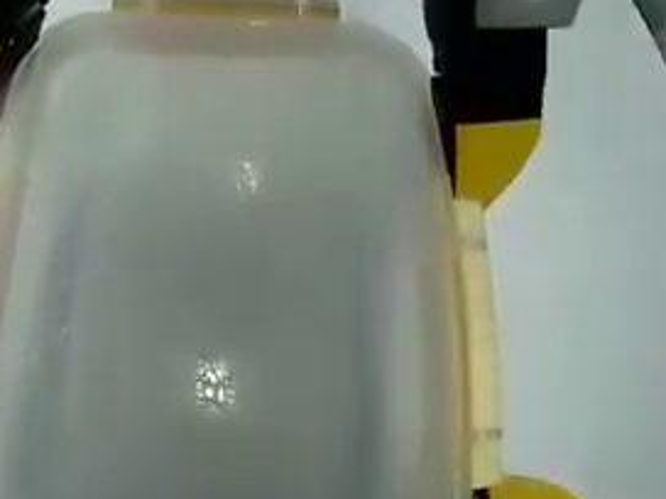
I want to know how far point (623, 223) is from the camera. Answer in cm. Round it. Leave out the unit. 22
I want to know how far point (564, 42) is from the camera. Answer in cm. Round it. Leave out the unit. 26
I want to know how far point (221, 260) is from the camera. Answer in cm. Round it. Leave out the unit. 13
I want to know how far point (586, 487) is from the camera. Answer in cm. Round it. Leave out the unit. 17
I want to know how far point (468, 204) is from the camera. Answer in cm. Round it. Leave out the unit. 13
